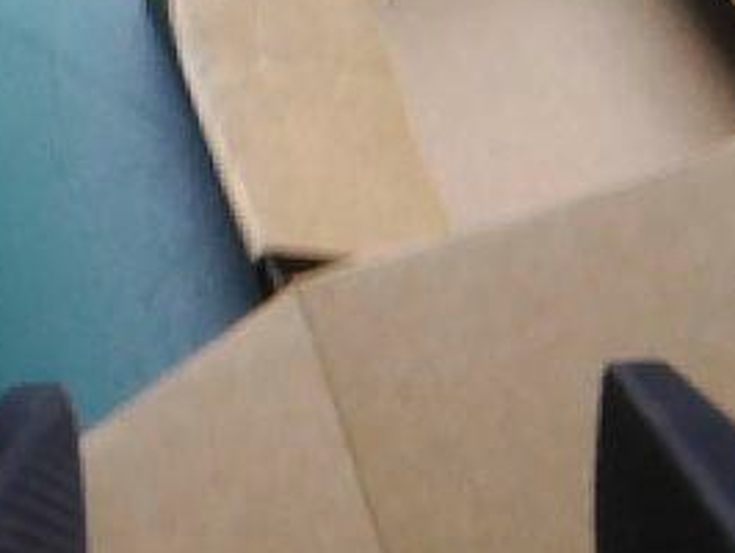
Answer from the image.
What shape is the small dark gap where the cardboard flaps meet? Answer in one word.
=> Triangular
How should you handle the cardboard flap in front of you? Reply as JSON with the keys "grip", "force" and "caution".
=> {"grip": "pinch the flap by its free edge", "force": "light", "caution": "move it along its fold so the cardboard does not tear or crease"}
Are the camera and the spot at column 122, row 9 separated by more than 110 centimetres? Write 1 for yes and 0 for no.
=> 0
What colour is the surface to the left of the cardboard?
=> The surface is blue, shading into teal.
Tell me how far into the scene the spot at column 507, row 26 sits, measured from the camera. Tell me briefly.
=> Approximately 54 centimetres.
